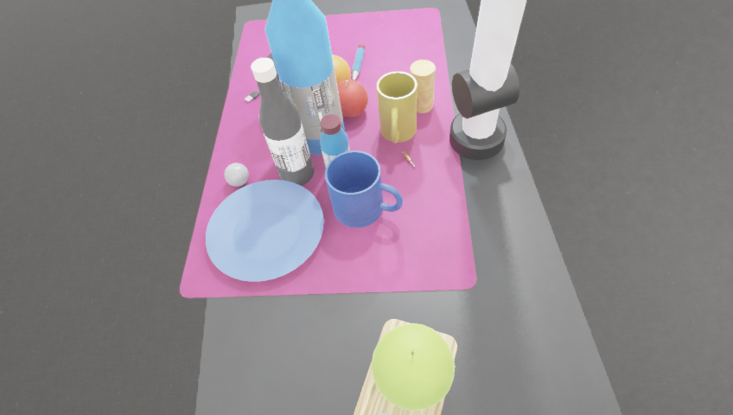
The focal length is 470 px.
<question>Compute the depth of the ball at (236, 175) in camera coordinates. Measure in cm.</question>
<answer>78.6 centimeters.</answer>
<question>Depth estimate for point (64, 411), please. Measure in cm.</question>
<answer>135.4 centimeters.</answer>
<question>What's the z-distance of the mug at (354, 179) from the camera (cm)?</question>
<answer>77.5 centimeters.</answer>
